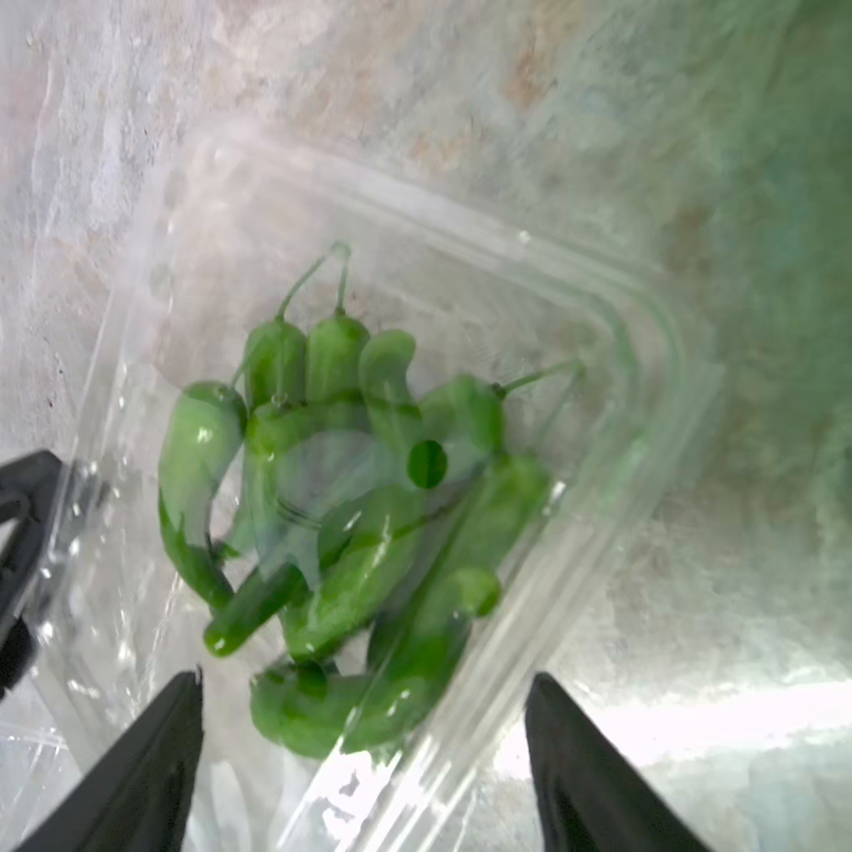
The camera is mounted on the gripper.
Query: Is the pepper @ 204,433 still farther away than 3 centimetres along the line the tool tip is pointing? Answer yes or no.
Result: yes
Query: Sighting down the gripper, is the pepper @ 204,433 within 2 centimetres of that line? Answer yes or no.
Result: no
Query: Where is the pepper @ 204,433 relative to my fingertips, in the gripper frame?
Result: left by 5.0 centimetres, then up by 2.5 centimetres, then forward by 5.9 centimetres
